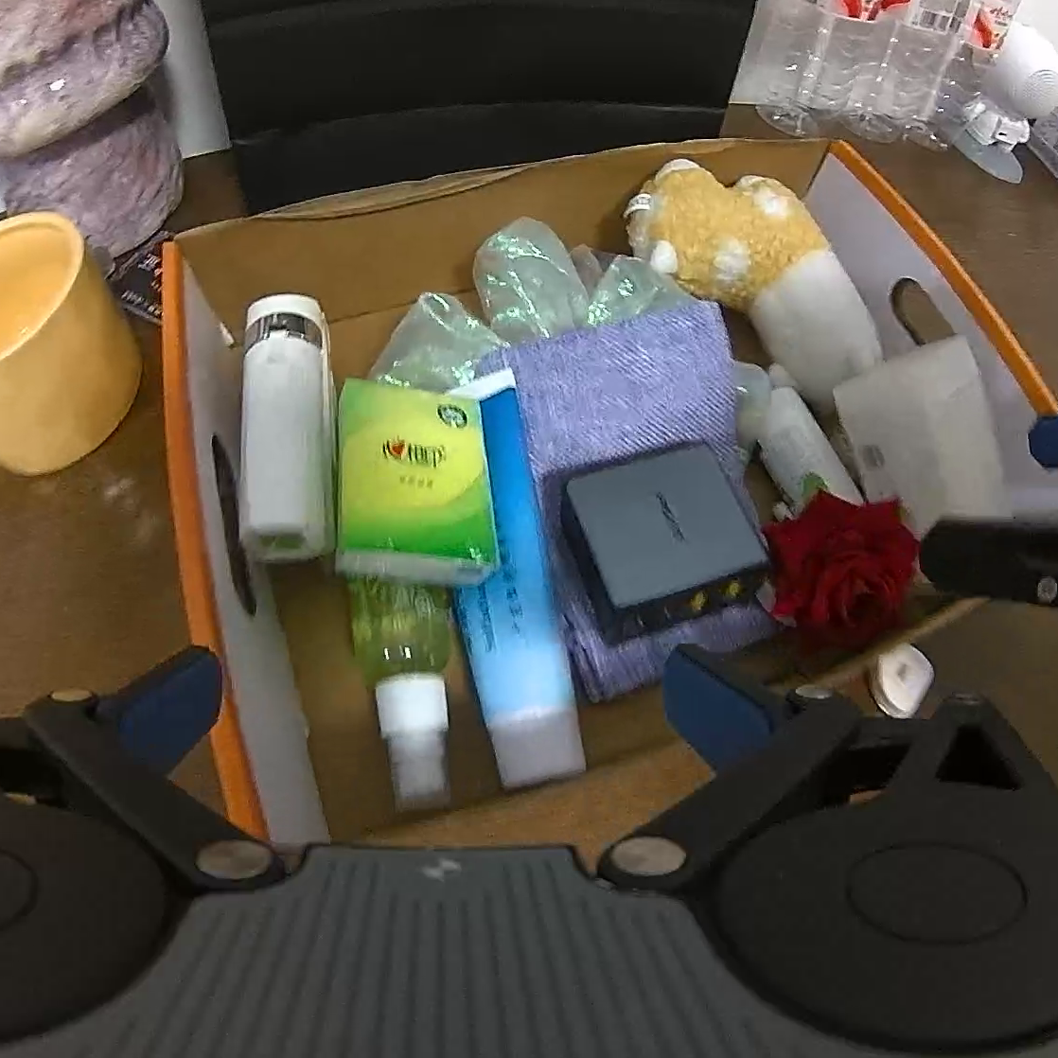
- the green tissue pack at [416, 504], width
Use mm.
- 48 mm
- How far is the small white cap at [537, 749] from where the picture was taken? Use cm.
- 20.7 cm
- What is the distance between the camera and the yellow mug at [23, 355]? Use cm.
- 22.8 cm
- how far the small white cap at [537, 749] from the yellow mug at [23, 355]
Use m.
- 0.228 m
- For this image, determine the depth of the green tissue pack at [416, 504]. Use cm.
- 21.8 cm
